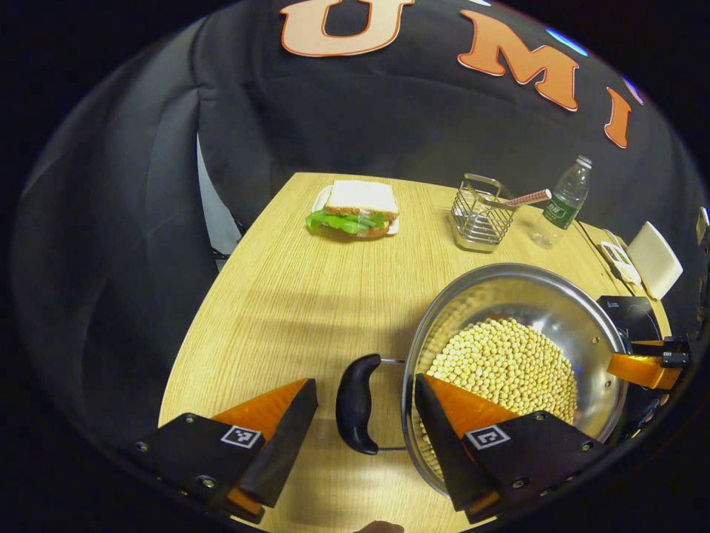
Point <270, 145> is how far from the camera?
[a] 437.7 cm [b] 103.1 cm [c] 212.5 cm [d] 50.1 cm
d
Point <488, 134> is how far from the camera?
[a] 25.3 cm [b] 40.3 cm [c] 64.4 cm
b
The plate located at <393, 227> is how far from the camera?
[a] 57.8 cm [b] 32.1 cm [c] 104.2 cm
b
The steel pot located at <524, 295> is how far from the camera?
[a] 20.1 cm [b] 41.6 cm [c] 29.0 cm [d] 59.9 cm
a
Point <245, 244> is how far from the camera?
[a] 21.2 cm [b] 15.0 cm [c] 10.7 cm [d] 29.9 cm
d
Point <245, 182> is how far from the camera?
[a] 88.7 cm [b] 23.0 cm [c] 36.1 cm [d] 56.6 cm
d
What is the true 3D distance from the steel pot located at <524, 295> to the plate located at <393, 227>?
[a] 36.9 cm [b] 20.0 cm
b
